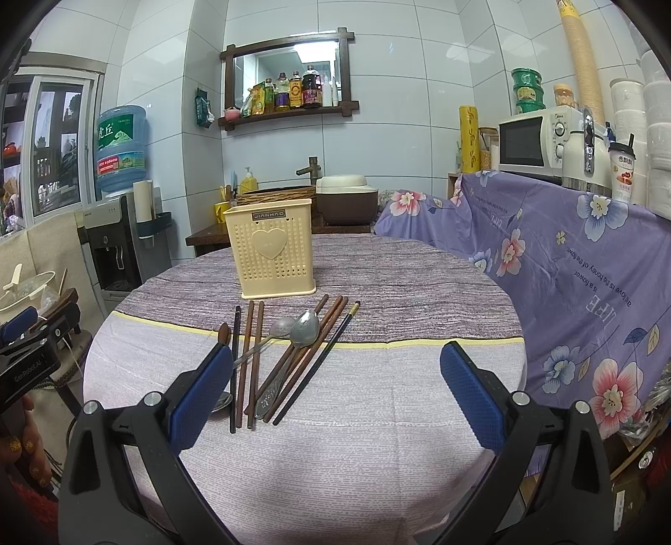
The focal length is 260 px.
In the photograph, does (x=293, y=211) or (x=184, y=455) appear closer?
(x=184, y=455)

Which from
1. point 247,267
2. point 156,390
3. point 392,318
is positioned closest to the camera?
point 156,390

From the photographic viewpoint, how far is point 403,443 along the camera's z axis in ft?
0.565

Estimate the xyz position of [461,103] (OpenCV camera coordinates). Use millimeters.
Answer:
(728, -971, 1136)

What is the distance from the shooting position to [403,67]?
42.52 inches

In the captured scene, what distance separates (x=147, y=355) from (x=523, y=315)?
0.864m

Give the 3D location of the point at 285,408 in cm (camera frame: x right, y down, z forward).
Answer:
(-4.8, 13.1, 21.7)

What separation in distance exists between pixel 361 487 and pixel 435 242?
864mm

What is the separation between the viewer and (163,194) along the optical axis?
0.989 metres

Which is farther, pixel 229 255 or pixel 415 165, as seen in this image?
pixel 415 165

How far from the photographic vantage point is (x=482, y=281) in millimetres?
442

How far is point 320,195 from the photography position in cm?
93.4

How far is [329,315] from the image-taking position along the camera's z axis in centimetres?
36.9

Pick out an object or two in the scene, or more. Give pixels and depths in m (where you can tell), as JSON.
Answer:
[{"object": "cream perforated utensil holder", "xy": [271, 252], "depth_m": 0.408}, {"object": "round table", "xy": [357, 453], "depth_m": 0.168}, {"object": "microwave", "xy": [541, 143]}, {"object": "purple flowered cloth", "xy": [587, 268]}]

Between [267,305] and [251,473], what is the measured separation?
0.947 ft

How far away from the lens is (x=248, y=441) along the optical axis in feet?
0.586

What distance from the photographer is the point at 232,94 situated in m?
1.144

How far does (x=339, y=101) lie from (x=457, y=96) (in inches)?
27.50
